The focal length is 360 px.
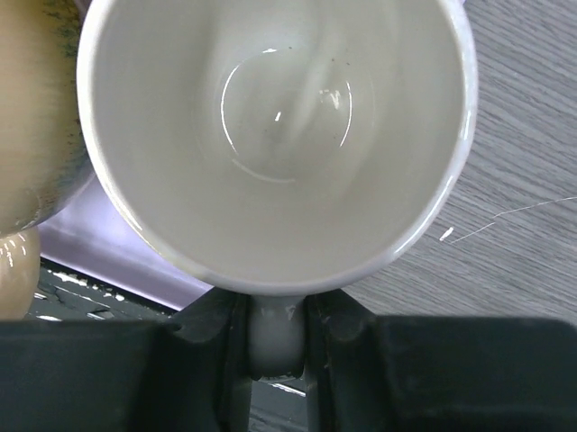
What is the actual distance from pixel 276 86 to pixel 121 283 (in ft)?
0.42

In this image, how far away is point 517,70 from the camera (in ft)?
0.48

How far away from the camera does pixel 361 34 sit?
10.5 centimetres

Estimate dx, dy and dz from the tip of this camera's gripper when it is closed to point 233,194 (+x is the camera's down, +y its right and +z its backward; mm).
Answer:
(-26, -15, 30)

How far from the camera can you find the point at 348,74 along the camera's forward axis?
0.12 m

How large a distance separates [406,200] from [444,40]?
3.5cm

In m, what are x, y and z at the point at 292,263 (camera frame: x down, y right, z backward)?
(0.011, 0.002, -0.088)

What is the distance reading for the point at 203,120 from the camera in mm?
126

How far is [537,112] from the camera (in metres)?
0.15

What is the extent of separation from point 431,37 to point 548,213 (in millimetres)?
131

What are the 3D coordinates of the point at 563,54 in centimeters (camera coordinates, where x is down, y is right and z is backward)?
(-6.8, 11.4, -14.3)

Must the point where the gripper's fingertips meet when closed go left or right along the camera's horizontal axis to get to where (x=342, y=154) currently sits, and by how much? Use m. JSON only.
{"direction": "right", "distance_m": 0.023}

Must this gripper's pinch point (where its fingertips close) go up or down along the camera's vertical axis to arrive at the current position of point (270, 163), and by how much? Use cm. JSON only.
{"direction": "up", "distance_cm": 4.0}

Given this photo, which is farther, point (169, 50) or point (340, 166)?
point (340, 166)

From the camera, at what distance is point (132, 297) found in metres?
0.19

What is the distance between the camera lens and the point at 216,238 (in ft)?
0.31

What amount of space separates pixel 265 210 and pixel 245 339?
4.1 centimetres

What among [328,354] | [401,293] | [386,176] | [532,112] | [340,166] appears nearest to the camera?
[328,354]

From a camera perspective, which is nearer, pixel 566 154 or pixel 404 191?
pixel 404 191

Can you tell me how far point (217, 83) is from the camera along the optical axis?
12.9cm

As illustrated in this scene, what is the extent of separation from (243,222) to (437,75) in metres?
0.06

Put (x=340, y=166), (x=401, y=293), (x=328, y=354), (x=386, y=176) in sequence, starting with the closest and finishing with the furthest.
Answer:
1. (x=328, y=354)
2. (x=386, y=176)
3. (x=340, y=166)
4. (x=401, y=293)

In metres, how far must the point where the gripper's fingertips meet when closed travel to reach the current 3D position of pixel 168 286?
0.07

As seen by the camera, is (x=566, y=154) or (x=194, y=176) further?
(x=566, y=154)

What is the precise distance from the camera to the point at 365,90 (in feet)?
0.39

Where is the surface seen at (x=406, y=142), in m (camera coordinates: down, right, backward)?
(-0.021, 0.033, -0.094)

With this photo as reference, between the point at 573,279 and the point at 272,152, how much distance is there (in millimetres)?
163
